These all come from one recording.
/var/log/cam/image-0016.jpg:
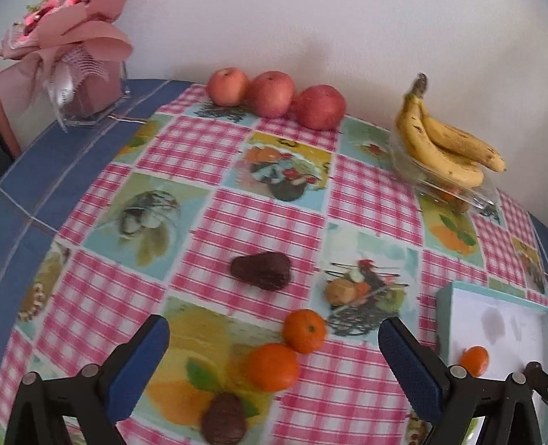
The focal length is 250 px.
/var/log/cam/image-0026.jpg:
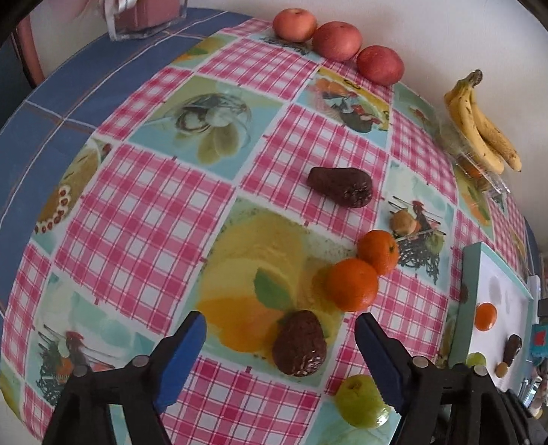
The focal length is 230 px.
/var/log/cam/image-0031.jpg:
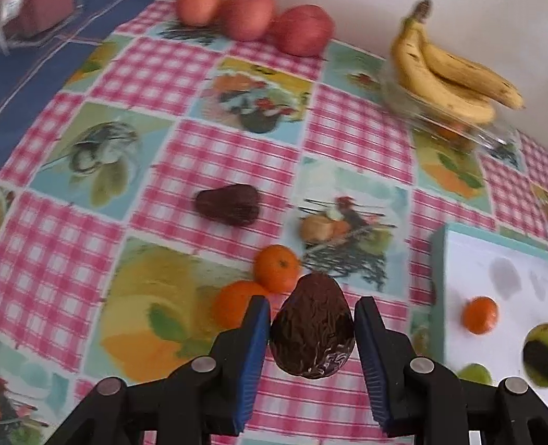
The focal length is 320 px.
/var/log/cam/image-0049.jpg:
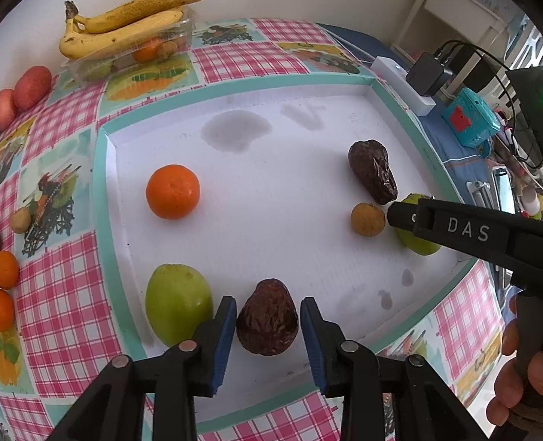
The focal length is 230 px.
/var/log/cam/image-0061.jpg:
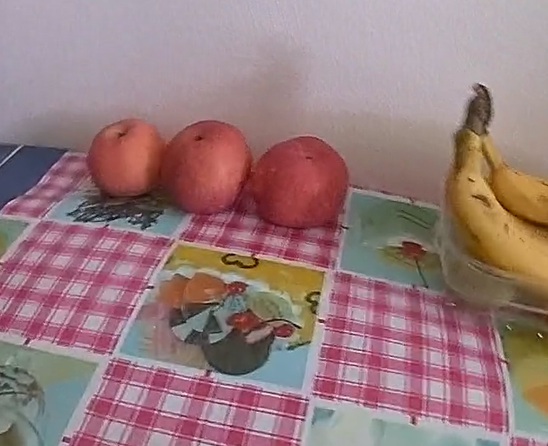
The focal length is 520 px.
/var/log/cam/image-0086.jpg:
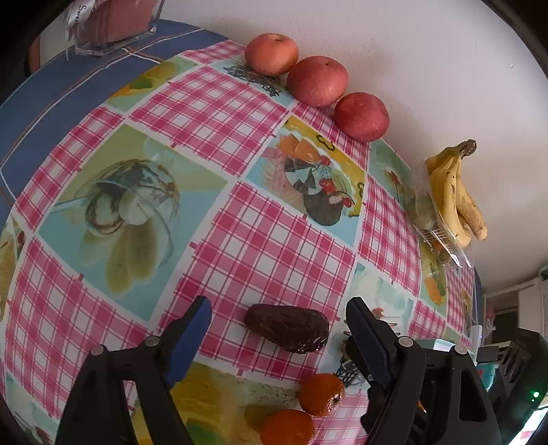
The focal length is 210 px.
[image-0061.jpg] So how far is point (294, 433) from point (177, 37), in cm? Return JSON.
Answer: {"value_cm": 37}
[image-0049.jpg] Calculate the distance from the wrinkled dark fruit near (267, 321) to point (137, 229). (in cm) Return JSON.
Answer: {"value_cm": 11}
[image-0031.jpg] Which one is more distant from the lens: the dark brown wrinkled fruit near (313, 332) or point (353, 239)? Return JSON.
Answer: {"value": "point (353, 239)"}
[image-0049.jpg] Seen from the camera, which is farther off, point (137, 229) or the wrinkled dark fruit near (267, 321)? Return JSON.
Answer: {"value": "point (137, 229)"}
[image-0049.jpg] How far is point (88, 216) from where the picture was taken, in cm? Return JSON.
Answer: {"value_cm": 14}
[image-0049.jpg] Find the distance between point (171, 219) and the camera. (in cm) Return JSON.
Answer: {"value_cm": 14}
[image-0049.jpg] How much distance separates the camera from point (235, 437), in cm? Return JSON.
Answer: {"value_cm": 10}
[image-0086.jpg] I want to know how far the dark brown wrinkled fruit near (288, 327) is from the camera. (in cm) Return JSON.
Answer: {"value_cm": 12}
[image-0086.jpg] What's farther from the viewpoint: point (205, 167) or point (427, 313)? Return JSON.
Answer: {"value": "point (427, 313)"}
